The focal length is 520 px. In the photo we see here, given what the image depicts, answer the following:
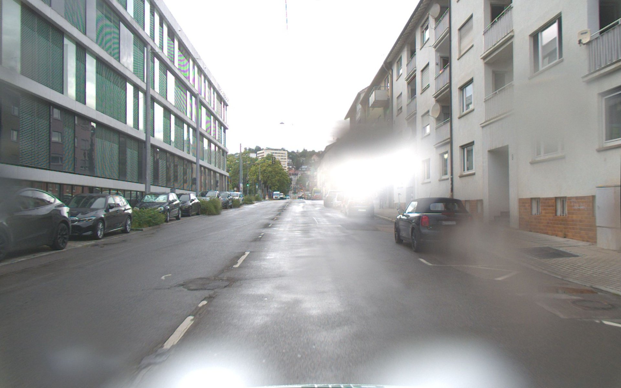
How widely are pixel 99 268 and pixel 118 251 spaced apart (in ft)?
9.98

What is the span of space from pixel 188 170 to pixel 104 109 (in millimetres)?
23595

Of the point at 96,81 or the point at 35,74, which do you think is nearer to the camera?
the point at 35,74

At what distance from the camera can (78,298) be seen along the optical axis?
7.53 metres

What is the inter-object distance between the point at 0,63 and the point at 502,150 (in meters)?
20.4

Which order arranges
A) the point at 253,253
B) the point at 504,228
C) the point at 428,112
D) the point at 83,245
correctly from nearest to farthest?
the point at 253,253, the point at 83,245, the point at 504,228, the point at 428,112

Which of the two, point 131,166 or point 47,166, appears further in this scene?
point 131,166

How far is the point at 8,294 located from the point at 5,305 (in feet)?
3.38

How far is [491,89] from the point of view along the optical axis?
22142mm

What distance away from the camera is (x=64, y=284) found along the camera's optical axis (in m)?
8.82

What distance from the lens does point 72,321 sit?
20.6ft

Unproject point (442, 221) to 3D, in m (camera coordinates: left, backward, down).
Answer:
(-3.34, -13.71, 0.78)

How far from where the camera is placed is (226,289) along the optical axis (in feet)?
26.6

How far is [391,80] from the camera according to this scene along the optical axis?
44.1 m

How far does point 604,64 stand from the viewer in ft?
44.1

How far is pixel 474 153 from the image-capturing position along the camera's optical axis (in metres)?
23.9

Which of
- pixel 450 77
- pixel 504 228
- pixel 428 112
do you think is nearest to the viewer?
pixel 504 228

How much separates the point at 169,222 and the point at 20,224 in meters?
14.5

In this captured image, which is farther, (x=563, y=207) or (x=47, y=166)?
(x=47, y=166)

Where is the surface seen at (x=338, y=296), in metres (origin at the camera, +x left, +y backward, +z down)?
(-0.33, -7.68, 1.48)

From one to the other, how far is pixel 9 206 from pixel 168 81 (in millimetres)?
34300

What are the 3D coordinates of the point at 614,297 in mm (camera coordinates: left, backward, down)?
(-4492, -7839, 1527)

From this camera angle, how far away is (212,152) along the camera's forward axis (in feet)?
228
